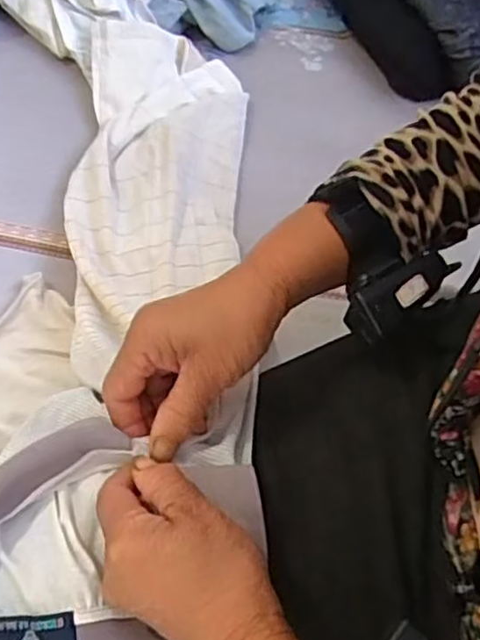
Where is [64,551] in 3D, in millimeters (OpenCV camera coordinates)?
(-96, 126, 385)

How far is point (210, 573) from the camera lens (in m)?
0.34

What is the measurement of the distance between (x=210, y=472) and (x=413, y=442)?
12.4 centimetres

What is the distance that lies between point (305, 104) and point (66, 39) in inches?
10.70

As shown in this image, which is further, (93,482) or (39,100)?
(39,100)

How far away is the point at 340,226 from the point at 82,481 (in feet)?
0.69

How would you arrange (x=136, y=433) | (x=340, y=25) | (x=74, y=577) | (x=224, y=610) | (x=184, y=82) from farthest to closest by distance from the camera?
(x=340, y=25)
(x=184, y=82)
(x=136, y=433)
(x=74, y=577)
(x=224, y=610)

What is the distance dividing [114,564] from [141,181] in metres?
0.38

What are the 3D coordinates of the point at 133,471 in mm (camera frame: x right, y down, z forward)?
(-59, 84, 388)

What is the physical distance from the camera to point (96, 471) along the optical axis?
411 millimetres

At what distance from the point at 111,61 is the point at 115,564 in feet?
1.78

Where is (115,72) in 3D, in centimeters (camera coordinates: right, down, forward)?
(-13.0, -25.9, 71.4)

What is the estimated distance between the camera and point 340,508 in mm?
417

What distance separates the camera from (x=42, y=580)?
0.38m

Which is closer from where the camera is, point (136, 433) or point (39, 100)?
point (136, 433)

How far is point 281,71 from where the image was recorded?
2.439 feet

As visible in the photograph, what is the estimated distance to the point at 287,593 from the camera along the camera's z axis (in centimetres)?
40.6

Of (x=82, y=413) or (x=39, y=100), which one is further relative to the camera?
(x=39, y=100)

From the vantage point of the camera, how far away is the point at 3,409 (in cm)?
56.5

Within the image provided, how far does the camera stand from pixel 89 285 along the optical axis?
0.56 metres

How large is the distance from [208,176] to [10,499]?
367 millimetres

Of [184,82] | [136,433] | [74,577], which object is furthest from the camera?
[184,82]

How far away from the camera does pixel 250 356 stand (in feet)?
1.27
